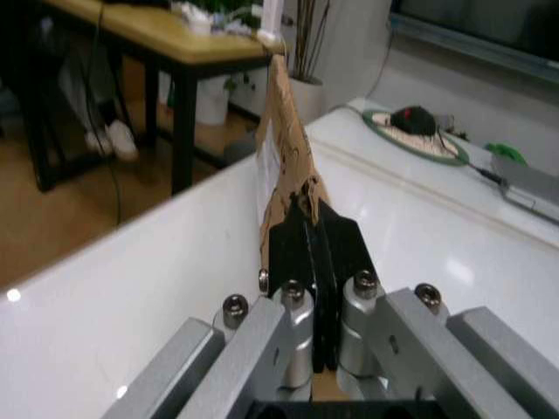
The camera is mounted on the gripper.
### Report the depth value at the spot at pixel (161, 243). Reply in plain English.
About 213mm from the camera.

### How far does the spot at pixel (199, 139) lie from the point of view of this shot? Reply in plain English.
I'd say 2289mm.

### From the camera, how far is the spot at pixel (38, 399)? Reply in plain English.
Close to 126mm.

### Let me check the distance from the spot at pixel (422, 61) to the spot at pixel (199, 139). Reply in plain English.
That's roughly 1746mm.

### What depth would a depth sensor at the camera report for the spot at pixel (123, 36)? Reply in plain English.
Looks like 899mm.

